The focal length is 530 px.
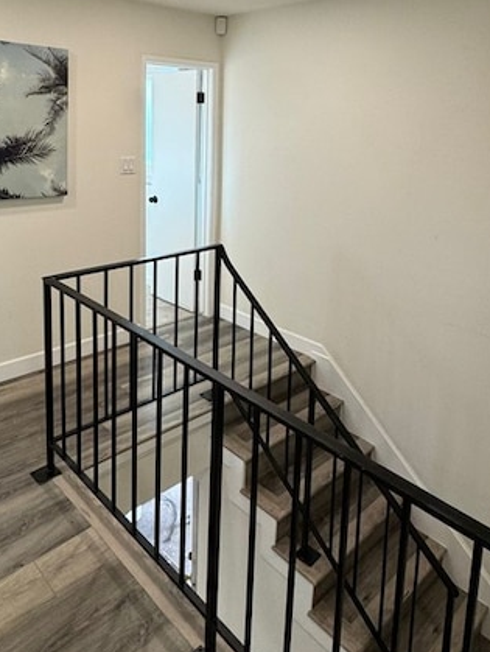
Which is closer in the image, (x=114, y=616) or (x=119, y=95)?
(x=114, y=616)

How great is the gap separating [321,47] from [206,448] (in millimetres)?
2747

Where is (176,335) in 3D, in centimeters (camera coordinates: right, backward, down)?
(-52, -410, 1)

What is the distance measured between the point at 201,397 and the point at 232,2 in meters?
2.67

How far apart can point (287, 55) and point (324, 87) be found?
0.43 meters

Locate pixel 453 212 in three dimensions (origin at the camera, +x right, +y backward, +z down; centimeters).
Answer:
(122, -300, -69)

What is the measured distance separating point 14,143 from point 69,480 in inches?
75.4

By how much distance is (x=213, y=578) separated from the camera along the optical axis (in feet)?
6.01

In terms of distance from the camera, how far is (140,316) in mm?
4292

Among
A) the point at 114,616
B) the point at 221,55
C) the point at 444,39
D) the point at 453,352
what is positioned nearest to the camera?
the point at 114,616

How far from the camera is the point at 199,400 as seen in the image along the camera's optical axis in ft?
11.4

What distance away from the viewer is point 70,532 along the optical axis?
2408 millimetres

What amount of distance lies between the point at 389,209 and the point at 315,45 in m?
1.27

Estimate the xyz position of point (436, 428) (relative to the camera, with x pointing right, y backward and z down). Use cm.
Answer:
(115, -344, 55)

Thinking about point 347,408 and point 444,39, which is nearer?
point 444,39

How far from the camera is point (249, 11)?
11.7 feet

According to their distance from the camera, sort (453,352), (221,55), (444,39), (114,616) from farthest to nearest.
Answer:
(221,55), (453,352), (444,39), (114,616)

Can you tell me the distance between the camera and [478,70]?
2.65 metres

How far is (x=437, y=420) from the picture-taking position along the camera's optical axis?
11.2ft

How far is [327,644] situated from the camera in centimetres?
309

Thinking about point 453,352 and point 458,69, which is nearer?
point 458,69

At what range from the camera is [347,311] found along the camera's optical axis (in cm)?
372

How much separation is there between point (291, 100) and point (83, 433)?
101 inches
